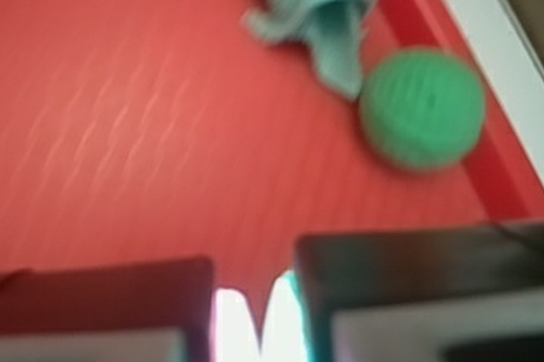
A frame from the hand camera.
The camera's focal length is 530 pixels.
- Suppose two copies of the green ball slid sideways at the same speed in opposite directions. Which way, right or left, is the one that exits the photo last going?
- Left
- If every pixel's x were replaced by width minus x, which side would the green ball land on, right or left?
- Left
